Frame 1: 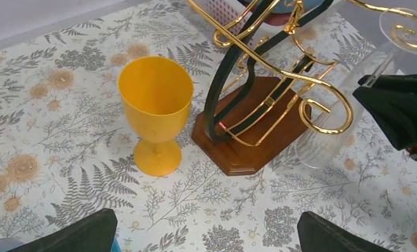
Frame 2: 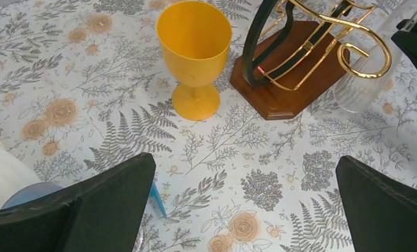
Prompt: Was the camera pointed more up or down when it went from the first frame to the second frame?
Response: down

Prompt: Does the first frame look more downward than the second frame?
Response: no

